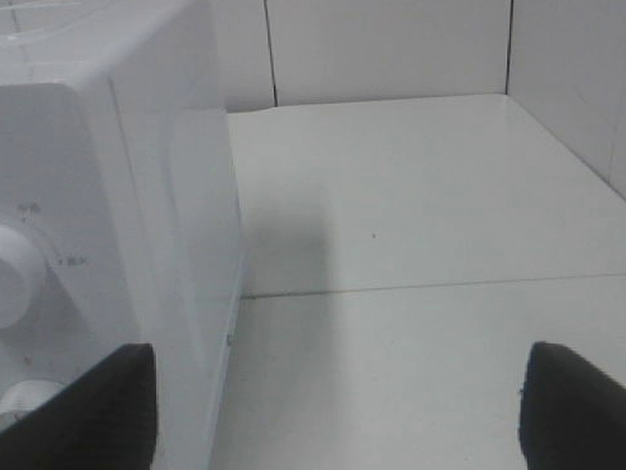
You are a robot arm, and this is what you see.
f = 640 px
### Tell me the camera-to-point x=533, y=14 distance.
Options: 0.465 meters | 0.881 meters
0.881 meters

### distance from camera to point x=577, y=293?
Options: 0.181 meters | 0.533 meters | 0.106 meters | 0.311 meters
0.533 meters

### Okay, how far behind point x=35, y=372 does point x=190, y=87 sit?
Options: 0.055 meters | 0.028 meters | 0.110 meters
0.110 meters

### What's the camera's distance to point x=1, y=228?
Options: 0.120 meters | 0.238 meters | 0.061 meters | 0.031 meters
0.238 meters

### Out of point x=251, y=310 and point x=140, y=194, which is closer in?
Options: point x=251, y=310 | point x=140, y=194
point x=140, y=194

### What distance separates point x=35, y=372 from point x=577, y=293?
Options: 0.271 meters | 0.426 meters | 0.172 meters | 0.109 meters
0.426 meters

